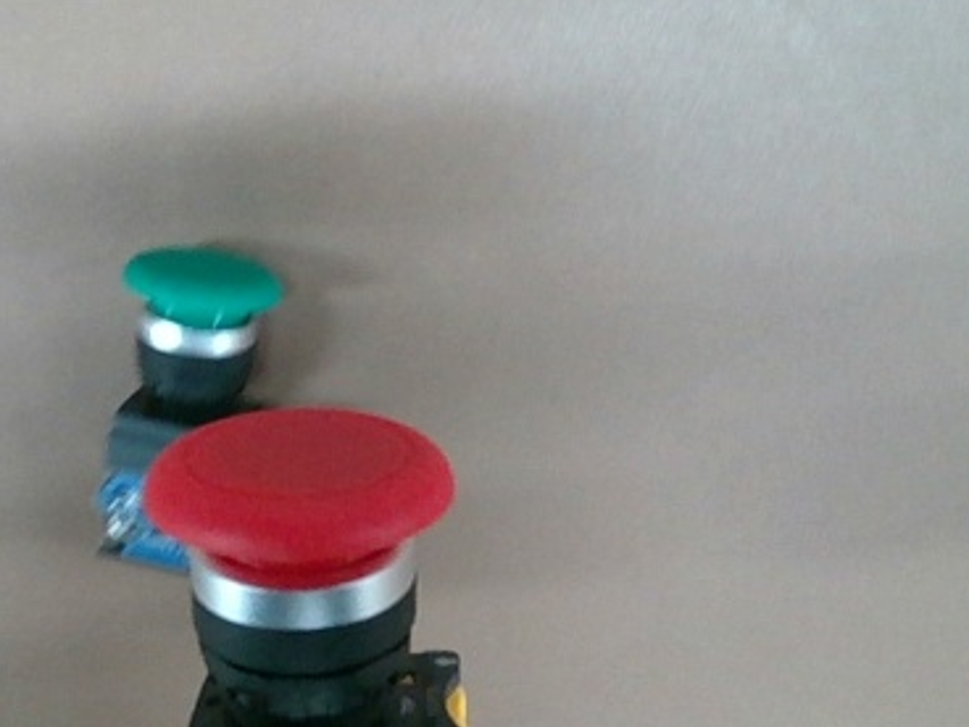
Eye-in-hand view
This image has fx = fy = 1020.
**Sanity check: how long is the green button at column 190, row 285 really in millimeters? Digits only.**
36

**Does a 67 millimetres opening suffice to grasp the red button at column 296, row 496 across its width? Answer yes or no.**
yes

**From this vantage point, how far off is the green button at column 190, row 285 in millimeters? Digits only.**
238

**Could you estimate how far the red button at column 296, row 496 is from the camera in millimeters? Digits only.**
126

